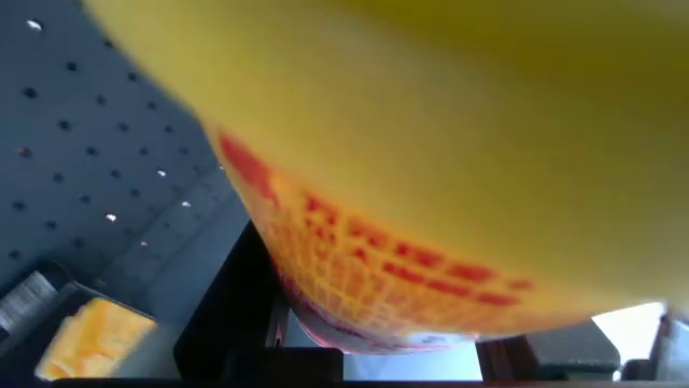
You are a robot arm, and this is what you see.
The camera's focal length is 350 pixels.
How much farther from the viewer is the surface at (225, 190) than the surface at (94, 89)?
=> 0.144m
Is distance camera to the surface at (88, 170) smaller than 0.11m?
=> no
Distance of the surface at (160, 108) from the lens?
=> 0.256m
Find the distance between the surface at (88, 170) and the surface at (94, 89).
=> 0.054m
Find the real distance, not the image one, between the surface at (160, 108) and the surface at (101, 124).
=> 0.042m
In terms of distance from the camera, does the surface at (184, 285) exceed the surface at (101, 124)?
=> yes
